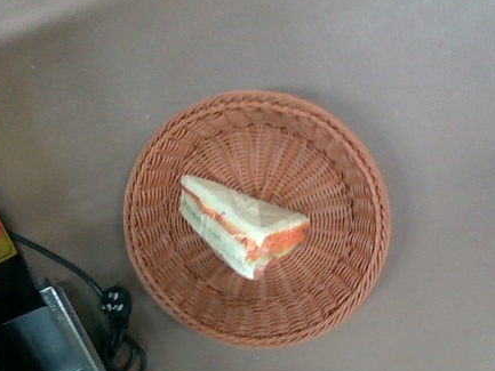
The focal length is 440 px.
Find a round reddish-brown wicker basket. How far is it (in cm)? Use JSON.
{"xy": [274, 322], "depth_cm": 52.3}
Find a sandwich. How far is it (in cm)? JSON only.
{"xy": [242, 222], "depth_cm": 44.9}
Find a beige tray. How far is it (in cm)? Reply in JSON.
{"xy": [257, 305], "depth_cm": 53.6}
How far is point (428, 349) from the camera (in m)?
0.573
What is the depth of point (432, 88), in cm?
49.8
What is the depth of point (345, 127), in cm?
46.6
